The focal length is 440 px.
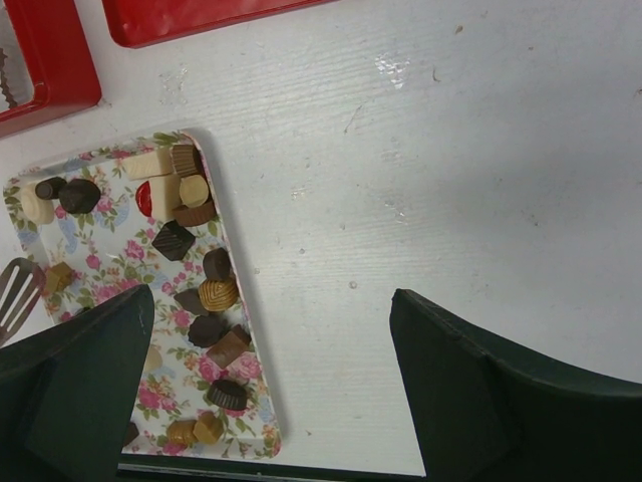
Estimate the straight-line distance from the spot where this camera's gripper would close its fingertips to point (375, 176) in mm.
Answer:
181

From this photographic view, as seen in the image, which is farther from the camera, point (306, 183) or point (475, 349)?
point (306, 183)

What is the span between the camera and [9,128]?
0.332 metres

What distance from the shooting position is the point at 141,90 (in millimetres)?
328

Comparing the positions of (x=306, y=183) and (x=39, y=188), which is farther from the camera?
(x=39, y=188)

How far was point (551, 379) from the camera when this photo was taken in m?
0.076

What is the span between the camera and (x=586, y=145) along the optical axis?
27.6 centimetres

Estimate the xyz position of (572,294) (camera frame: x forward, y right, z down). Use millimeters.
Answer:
(303, 166, 36)

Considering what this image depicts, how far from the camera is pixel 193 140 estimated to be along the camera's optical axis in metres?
0.313

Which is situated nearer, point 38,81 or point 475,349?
point 475,349

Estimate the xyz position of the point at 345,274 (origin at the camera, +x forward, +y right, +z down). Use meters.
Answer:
(0.336, 0.018, 0.026)

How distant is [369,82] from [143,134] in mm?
181

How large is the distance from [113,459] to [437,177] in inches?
9.96

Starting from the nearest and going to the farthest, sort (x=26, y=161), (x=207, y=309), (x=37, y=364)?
(x=37, y=364) → (x=207, y=309) → (x=26, y=161)

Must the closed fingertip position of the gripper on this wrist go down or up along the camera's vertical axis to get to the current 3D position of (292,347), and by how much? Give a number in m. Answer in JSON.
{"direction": "down", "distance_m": 0.072}

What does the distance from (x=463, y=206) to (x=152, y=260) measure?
9.97 inches

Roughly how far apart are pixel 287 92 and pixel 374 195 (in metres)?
0.095

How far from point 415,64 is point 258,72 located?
107 mm

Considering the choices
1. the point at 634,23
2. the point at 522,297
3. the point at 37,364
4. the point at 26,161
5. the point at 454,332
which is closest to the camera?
the point at 37,364

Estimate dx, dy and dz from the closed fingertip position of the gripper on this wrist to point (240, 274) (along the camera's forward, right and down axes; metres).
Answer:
(0.207, -0.050, 0.010)

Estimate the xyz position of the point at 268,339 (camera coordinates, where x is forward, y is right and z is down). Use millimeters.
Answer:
(369, -45, 84)

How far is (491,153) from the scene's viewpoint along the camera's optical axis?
11.36 inches

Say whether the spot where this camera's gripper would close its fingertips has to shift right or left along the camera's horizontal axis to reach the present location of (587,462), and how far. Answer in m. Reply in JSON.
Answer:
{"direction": "right", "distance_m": 0.052}

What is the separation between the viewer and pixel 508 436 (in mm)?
77

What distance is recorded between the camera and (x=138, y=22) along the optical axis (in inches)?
12.20

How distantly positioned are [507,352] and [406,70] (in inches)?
9.23

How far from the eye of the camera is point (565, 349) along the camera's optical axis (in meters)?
0.315
